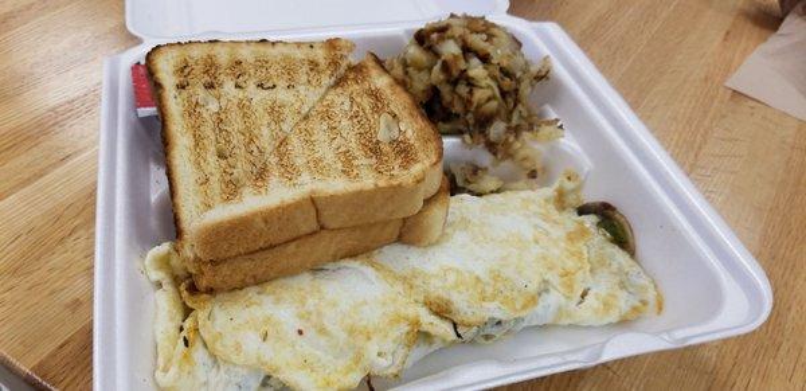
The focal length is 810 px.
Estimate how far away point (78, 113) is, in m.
0.392
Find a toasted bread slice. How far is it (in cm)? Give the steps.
Pixel: (286, 144)
Endpoints: (163, 133), (439, 155)
Apparent size = √((439 - 163)² + (155 - 133)²) = 277 px
Actual size ≈ 11.1 cm
Depth = focal length · actual size / apparent size = 810 · 11.1 / 277 = 32.5 cm
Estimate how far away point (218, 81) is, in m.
0.345
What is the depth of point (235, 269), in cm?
29.1
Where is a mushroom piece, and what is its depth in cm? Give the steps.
Pixel: (611, 223)
Endpoints: (585, 203), (634, 246)
Apparent size = √((634 - 585)² + (246 - 203)²) = 65 px
Actual size ≈ 2.9 cm
Depth = focal length · actual size / apparent size = 810 · 2.9 / 65 = 36.1 cm
